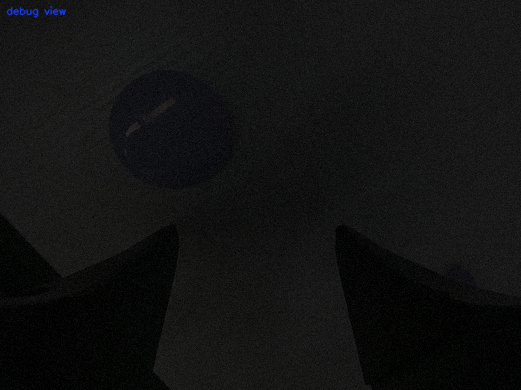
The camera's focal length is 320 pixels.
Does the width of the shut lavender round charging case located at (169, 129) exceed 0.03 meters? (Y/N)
Y

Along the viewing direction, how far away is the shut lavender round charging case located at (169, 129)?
Around 0.128 meters.

